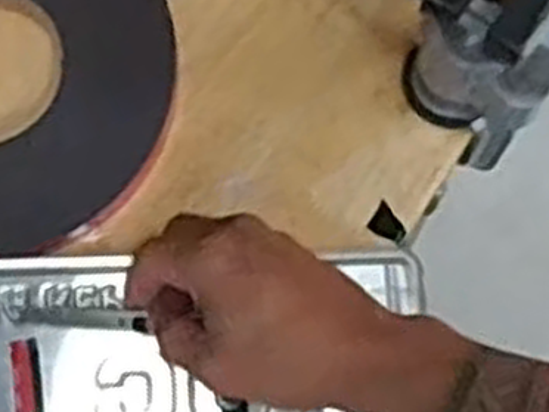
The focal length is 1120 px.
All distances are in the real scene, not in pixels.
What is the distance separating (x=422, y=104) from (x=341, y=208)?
67 millimetres

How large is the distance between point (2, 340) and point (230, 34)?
19.2cm

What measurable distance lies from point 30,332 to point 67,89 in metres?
0.127

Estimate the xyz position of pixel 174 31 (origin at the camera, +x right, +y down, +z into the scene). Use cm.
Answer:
(-5.1, -8.9, 57.6)

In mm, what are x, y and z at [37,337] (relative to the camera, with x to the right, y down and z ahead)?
(-112, 62, 527)

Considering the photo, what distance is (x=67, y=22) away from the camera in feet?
1.867

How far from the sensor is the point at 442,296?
1.358 metres

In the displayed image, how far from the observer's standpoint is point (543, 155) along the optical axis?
1308 millimetres

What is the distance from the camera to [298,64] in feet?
1.886

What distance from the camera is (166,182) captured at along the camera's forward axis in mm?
558

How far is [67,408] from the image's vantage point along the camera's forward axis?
0.525 m

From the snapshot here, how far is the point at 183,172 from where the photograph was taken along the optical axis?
0.559m

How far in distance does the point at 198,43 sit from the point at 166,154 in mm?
61

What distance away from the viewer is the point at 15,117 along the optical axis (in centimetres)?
56.4

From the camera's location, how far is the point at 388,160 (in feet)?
1.843

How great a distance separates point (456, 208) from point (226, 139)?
0.804 m

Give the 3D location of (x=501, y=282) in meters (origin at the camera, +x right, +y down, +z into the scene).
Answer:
(0.266, 0.090, 1.337)

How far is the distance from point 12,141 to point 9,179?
0.066ft
